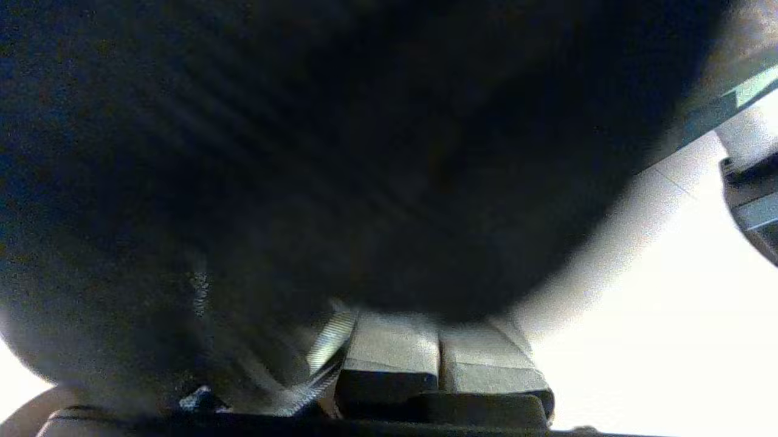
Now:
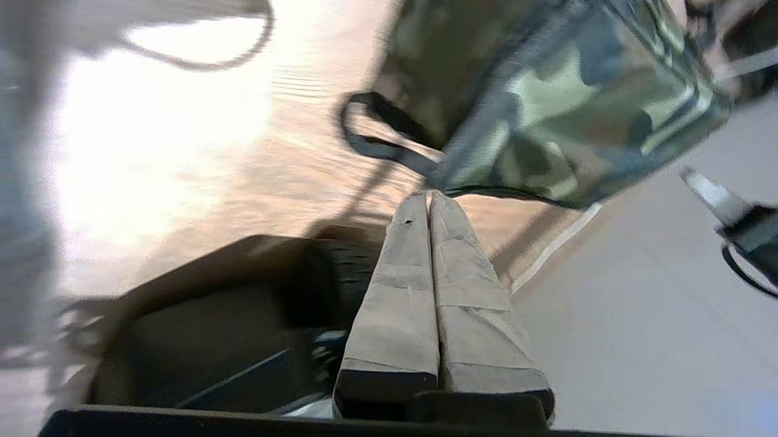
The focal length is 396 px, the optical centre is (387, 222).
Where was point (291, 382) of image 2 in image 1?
out of view
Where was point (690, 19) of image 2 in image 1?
out of view
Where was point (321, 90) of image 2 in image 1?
out of view
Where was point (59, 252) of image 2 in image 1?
out of view
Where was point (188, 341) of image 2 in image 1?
out of view
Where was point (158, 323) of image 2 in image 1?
out of view
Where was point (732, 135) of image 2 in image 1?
out of view
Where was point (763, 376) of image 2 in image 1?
out of view
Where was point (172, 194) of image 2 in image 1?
out of view
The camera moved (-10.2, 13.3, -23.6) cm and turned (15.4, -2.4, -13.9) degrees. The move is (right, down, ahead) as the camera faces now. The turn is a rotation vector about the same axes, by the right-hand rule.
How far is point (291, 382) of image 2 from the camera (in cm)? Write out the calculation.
In image 1: out of view, so can't triangulate
Depth by eye ≈ 36.9 cm
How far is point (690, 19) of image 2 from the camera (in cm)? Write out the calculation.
In image 1: out of view, so can't triangulate
Depth by eye ≈ 56.6 cm
